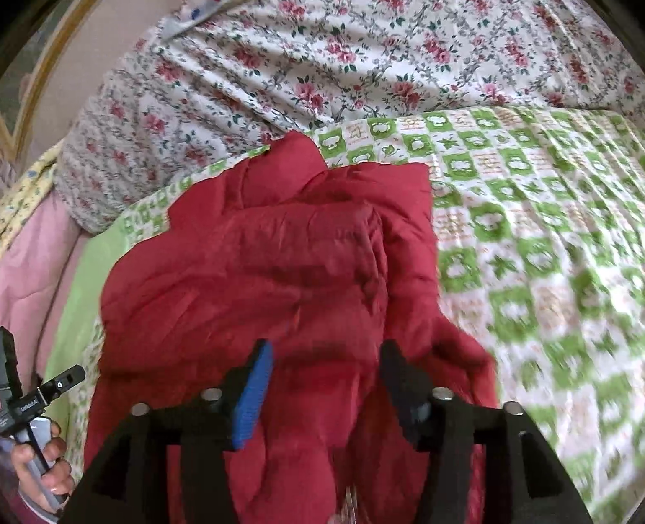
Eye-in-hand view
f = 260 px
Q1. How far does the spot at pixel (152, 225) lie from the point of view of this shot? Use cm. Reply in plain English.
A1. The spot at pixel (152, 225) appears at a camera distance of 47.0 cm.

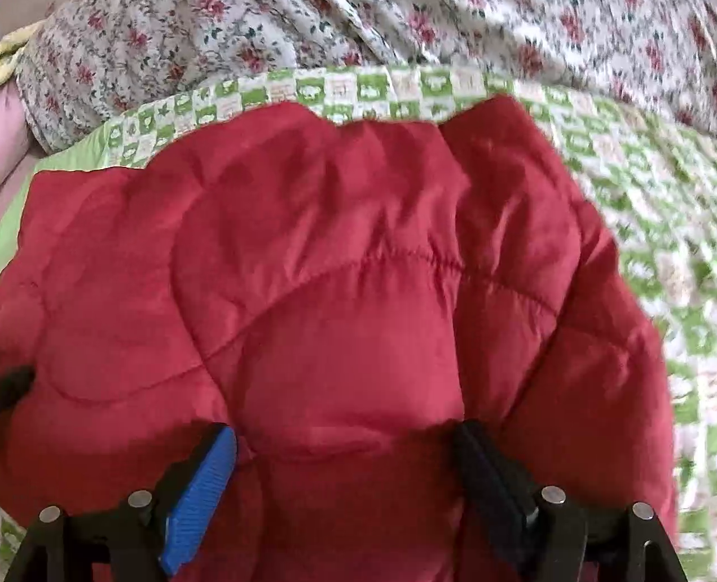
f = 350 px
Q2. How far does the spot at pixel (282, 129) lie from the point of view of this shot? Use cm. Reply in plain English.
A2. The spot at pixel (282, 129) appears at a camera distance of 18.8 cm.

